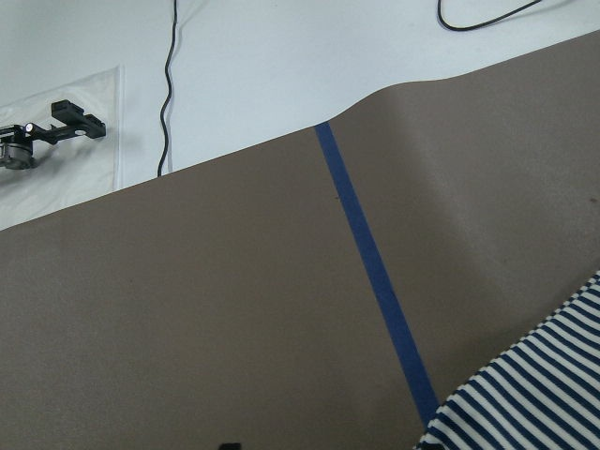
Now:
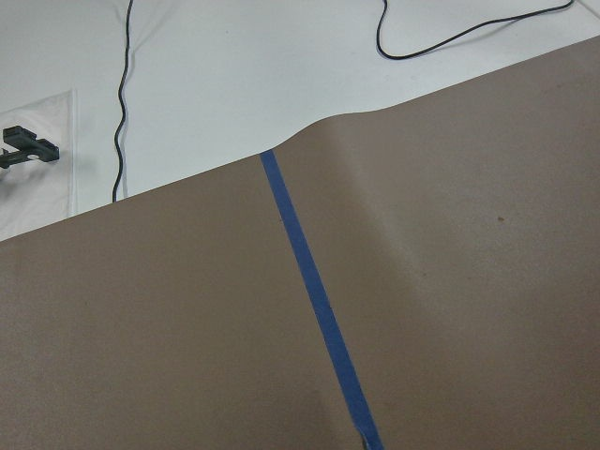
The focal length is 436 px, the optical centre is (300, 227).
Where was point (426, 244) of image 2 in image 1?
[505, 226]
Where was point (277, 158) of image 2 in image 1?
[333, 131]
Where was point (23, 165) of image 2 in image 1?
[71, 141]
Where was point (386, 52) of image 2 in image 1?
[448, 24]
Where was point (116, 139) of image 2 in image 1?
[162, 115]
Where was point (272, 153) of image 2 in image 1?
[328, 125]
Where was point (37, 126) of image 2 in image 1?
[84, 101]
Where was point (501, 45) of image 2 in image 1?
[578, 13]
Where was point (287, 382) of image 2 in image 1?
[346, 373]
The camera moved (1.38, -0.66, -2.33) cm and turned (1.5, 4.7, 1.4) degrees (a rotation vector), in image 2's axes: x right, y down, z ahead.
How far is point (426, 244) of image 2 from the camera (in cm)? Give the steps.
Same point in image 1: (505, 226)
Lens distortion: small
Without the rotation = (505, 226) rotated by (-1.5, -4.7, -1.4) degrees = (463, 233)
Disparity in x = 463 − 426 = 37 px
Pixels from centre = 463 − 300 = 163 px
Depth = (focal length × move right − pixels from centre × move ahead) / disparity = (436 × 1.38 − 163 × (-2.33)) / 37 = (601.68 − (-379.79)) / 37 = 981.47 / 37 = 26.5 cm
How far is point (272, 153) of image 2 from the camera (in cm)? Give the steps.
Same point in image 1: (328, 125)
Lens distortion: small
Without the rotation = (328, 125) rotated by (-1.5, -4.7, -1.4) degrees = (290, 137)
Disparity in x = 290 − 272 = 18 px
Pixels from centre = 290 − 300 = -10 px
Depth = (focal length × move right − pixels from centre × move ahead) / disparity = (436 × 1.38 − (-10) × (-2.33)) / 18 = (601.68 − 23.3) / 18 = 578.38 / 18 = 32.1 cm
